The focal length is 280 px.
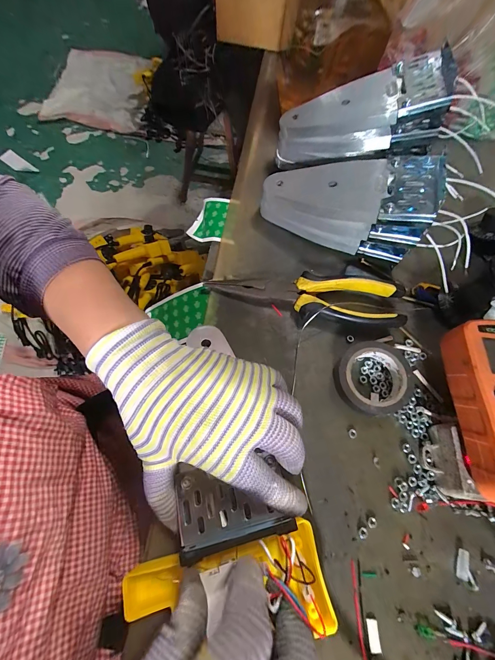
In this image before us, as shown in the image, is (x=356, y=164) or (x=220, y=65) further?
(x=220, y=65)

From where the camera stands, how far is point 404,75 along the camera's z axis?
27.8cm

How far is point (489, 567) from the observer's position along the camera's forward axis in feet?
0.690

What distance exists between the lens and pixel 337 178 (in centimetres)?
27.3

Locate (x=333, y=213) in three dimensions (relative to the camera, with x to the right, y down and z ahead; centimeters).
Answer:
(8.2, -11.2, 26.8)

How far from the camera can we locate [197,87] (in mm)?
610

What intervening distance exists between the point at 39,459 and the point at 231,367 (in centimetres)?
13.6

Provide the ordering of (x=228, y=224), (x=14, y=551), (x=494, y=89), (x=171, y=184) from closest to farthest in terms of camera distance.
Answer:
(x=14, y=551), (x=228, y=224), (x=494, y=89), (x=171, y=184)

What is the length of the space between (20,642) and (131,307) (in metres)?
0.210

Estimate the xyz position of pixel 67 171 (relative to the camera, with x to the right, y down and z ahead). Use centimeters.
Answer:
(-80.8, -71.2, 125.6)

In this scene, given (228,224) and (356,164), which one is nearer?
(356,164)

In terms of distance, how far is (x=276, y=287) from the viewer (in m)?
0.283

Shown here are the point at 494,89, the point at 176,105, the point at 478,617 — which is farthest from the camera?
the point at 176,105

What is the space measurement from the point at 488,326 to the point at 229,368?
202 mm

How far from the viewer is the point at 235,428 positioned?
0.170m

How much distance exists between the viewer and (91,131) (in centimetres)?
135.4

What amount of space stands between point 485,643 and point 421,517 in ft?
0.262

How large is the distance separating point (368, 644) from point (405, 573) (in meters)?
0.052

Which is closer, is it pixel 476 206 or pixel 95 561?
pixel 95 561

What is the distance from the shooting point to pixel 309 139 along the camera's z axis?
11.92 inches

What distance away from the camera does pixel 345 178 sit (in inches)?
10.73

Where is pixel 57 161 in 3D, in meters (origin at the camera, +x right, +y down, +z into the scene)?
(-0.870, -0.772, 1.281)

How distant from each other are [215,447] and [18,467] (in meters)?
0.118
